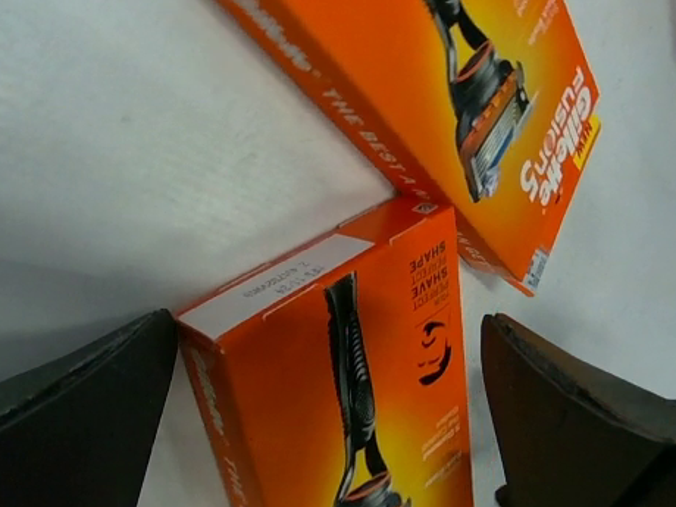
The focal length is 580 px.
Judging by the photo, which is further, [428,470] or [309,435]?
[428,470]

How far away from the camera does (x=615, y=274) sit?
1.324ft

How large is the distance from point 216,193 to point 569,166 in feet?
0.55

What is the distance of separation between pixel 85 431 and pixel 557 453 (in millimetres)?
81

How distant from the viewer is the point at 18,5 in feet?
0.37

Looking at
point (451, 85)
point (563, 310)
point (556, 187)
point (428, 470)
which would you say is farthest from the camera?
point (563, 310)

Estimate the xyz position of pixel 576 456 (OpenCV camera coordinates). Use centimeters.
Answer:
(3.6, 3.1, 8.7)

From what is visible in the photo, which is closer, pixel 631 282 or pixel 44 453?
pixel 44 453

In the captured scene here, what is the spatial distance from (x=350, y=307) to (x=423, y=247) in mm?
34

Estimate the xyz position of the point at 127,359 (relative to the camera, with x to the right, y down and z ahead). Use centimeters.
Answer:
(-4.3, 2.2, 11.9)

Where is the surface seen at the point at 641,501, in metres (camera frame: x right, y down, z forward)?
(0.036, 0.030, 0.068)

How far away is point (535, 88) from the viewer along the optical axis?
21.8 centimetres

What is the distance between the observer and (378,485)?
195 mm

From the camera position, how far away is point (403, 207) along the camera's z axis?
0.633 feet

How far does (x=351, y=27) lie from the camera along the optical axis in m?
0.14

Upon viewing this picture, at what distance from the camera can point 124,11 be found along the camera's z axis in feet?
0.42

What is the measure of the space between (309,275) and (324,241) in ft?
0.07

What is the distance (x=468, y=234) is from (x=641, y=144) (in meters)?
0.25

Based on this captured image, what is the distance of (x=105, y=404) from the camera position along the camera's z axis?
10.8 cm

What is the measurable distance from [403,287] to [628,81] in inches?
10.19

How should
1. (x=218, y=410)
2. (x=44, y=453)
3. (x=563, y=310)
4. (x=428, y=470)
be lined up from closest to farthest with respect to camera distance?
(x=44, y=453) → (x=218, y=410) → (x=428, y=470) → (x=563, y=310)

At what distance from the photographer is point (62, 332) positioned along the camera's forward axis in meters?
0.13

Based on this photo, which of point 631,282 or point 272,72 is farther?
point 631,282
